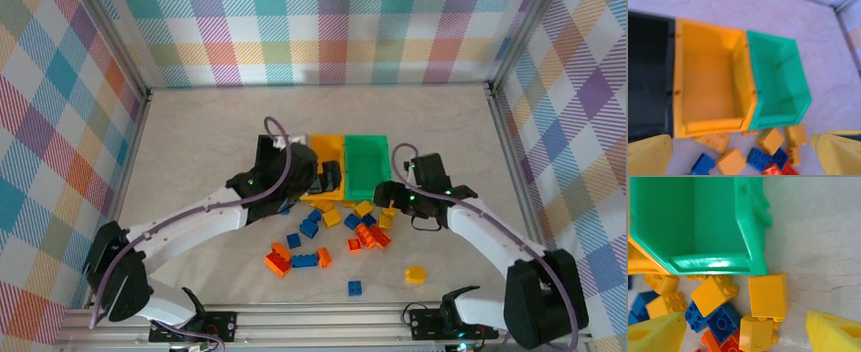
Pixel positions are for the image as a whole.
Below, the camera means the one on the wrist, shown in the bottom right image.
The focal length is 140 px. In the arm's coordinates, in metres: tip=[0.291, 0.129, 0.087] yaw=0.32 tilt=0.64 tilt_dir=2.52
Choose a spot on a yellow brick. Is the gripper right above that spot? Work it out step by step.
Yellow brick: at (768, 295)
Where the gripper would land: (763, 304)
Offset right in the image ≈ 0.005 m
Offset up in the image ≈ 0.009 m
Image right, in the arm's axes = (cos(yaw), sin(yaw)) = (cos(0.32), sin(0.32)) = (0.949, 0.315)
Image up, in the arm's axes = (-sin(yaw), cos(yaw)) = (-0.315, 0.949)
Move = offset right · image right + offset up · image up = 0.005 · (0.949, 0.315) + 0.009 · (-0.315, 0.949) = (0.002, 0.010) m
Goal = tip + move = (0.291, 0.129) + (0.002, 0.010) = (0.293, 0.139) m
Length of the move = √(0.002² + 0.010²) = 0.010 m
Lined up (within 0.02 m)? 0.010 < 0.02, so yes
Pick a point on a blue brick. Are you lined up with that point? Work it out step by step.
Blue brick: at (723, 322)
Where the gripper would land: (763, 304)
Offset right in the image ≈ -0.053 m
Offset up in the image ≈ -0.029 m
Image right, in the arm's axes = (cos(yaw), sin(yaw)) = (cos(0.32), sin(0.32)) = (0.949, 0.315)
Image up, in the arm's axes = (-sin(yaw), cos(yaw)) = (-0.315, 0.949)
Move = offset right · image right + offset up · image up = -0.053 · (0.949, 0.315) + (-0.029) · (-0.315, 0.949) = (-0.041, -0.044) m
Goal = tip + move = (0.291, 0.129) + (-0.041, -0.044) = (0.250, 0.085) m
Length of the move = √((-0.041)² + (-0.044)²) = 0.060 m
Lined up (within 0.02 m)? 0.060 ≥ 0.02, so no
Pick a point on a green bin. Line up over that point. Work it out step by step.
Green bin: at (682, 213)
Where the gripper would land: (763, 304)
Offset right in the image ≈ -0.105 m
Offset up in the image ≈ 0.105 m
Image right, in the arm's axes = (cos(yaw), sin(yaw)) = (cos(0.32), sin(0.32)) = (0.949, 0.315)
Image up, in the arm's axes = (-sin(yaw), cos(yaw)) = (-0.315, 0.949)
Move = offset right · image right + offset up · image up = -0.105 · (0.949, 0.315) + 0.105 · (-0.315, 0.949) = (-0.133, 0.067) m
Goal = tip + move = (0.291, 0.129) + (-0.133, 0.067) = (0.158, 0.196) m
Length of the move = √((-0.133)² + 0.067²) = 0.149 m
Lined up before moving (within 0.02 m)? 0.149 ≥ 0.02, so no
